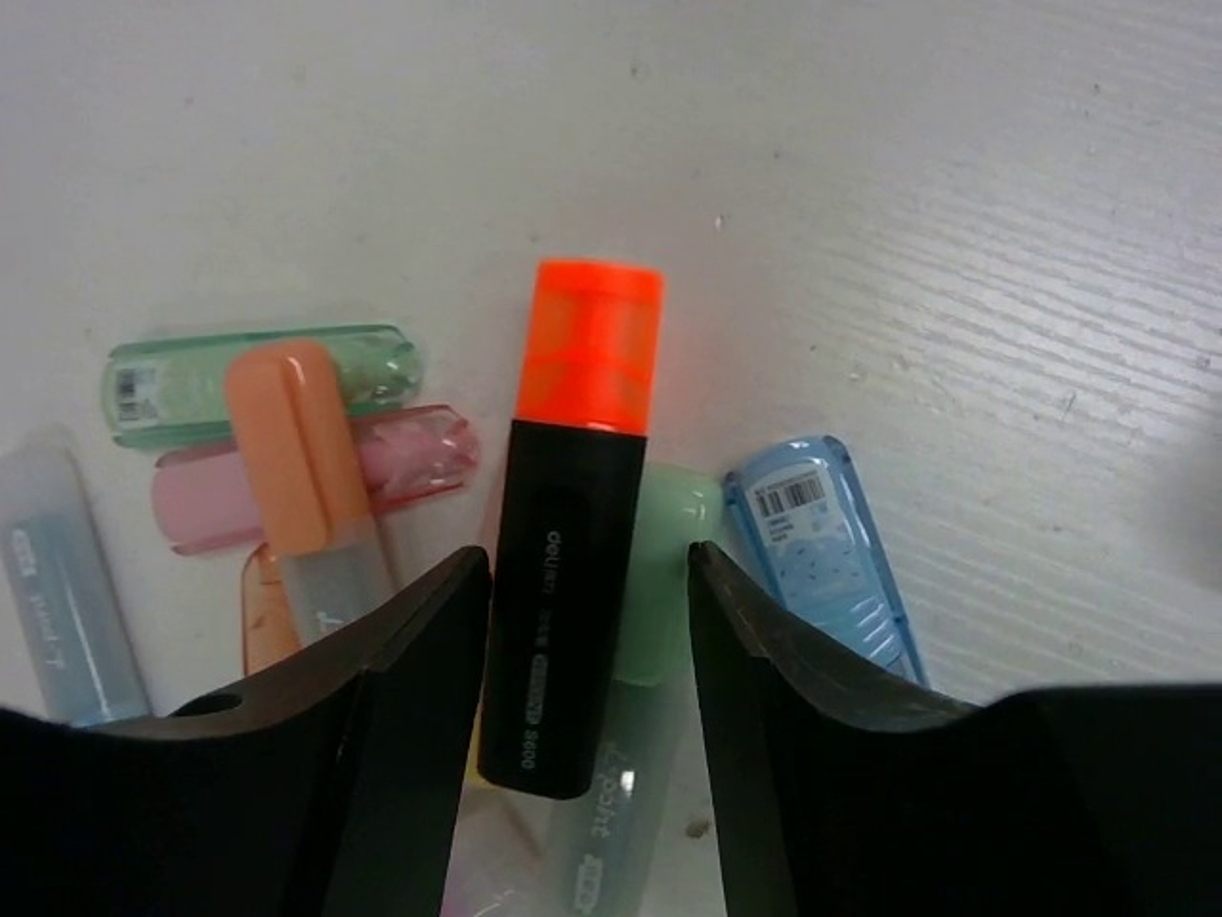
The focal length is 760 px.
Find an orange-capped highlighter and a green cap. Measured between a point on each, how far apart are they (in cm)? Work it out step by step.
Orange-capped highlighter: at (281, 386), depth ≈ 16.1 cm
Green cap: at (680, 501), depth ≈ 15.8 cm
Offset in the image plane ≈ 8.8 cm
Depth offset = 16.1 - 15.8 = 0.3 cm
Straight-line distance = √(offset in the image plane² + depth offset²) = √(8.8² + 0.3²) = 8.8 cm
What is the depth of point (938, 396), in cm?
15.9
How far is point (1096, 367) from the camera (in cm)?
15.3
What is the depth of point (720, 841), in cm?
11.0
